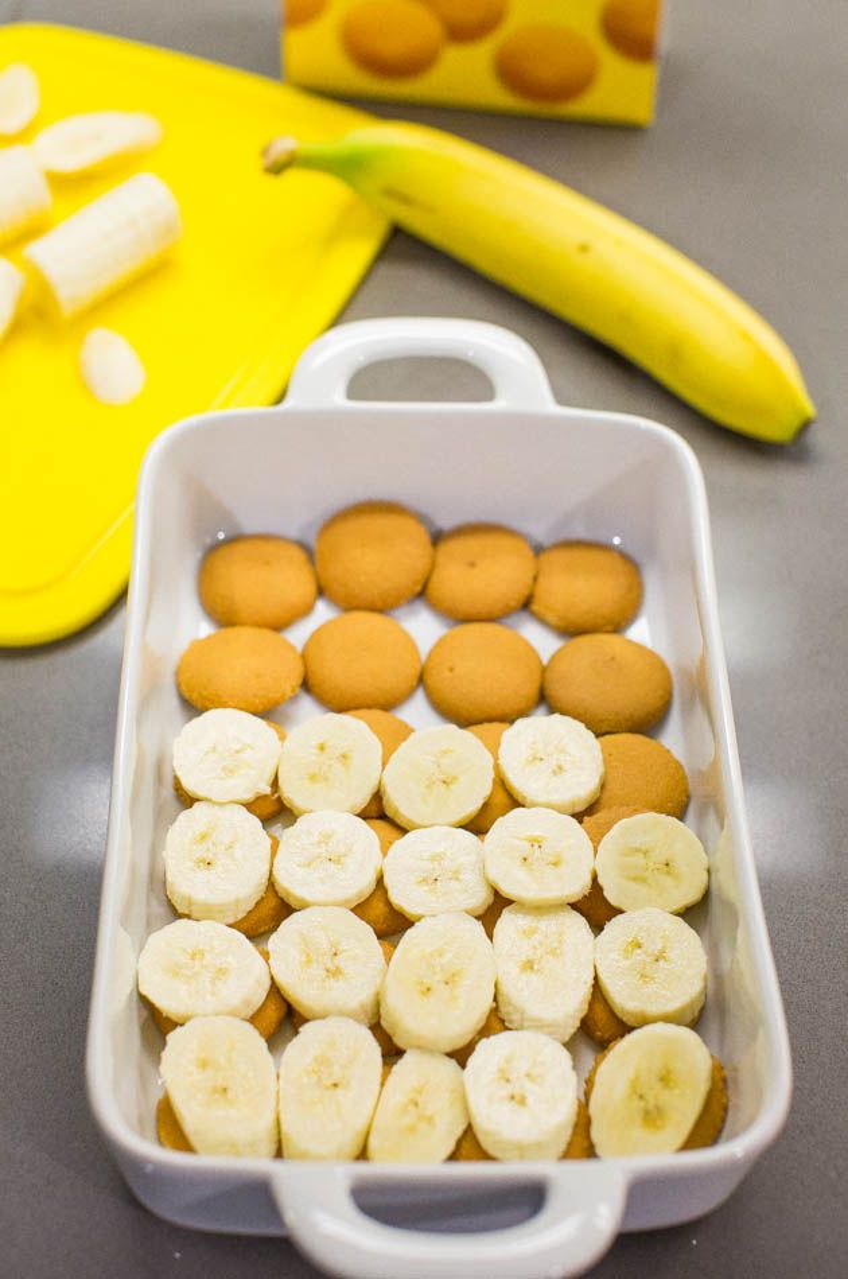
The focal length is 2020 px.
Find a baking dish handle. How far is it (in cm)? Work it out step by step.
Position in the image: (420, 341)
Edge pixels: (299, 360), (539, 360)
Apparent span = 539 - 299 = 240 px
Actual span ≈ 7.2 cm
Depth = focal length × actual span / apparent span = 2020 × 7.2 / 240 = 60.6 cm
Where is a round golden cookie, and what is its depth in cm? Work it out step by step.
Position in the image: (240, 669)
Edge pixels: (177, 675), (302, 665)
Apparent span = √((302 - 177)² + (675 - 665)²) = 125 px
Actual span ≈ 3.7 cm
Depth = focal length × actual span / apparent span = 2020 × 3.7 / 125 = 59.8 cm
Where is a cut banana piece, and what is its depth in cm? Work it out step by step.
Position in the image: (105, 244)
Edge pixels: (46, 288), (172, 195)
Apparent span = √((172 - 46)² + (288 - 195)²) = 157 px
Actual span ≈ 5.4 cm
Depth = focal length × actual span / apparent span = 2020 × 5.4 / 157 = 69.5 cm
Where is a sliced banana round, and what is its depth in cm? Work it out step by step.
Position in the image: (222, 1087)
Edge pixels: (194, 1018), (251, 1154)
Apparent span = √((251 - 194)² + (1154 - 1018)²) = 147 px
Actual span ≈ 3.6 cm
Depth = focal length × actual span / apparent span = 2020 × 3.6 / 147 = 49.5 cm
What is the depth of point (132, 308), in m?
0.703
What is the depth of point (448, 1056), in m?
0.514
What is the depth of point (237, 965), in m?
0.519
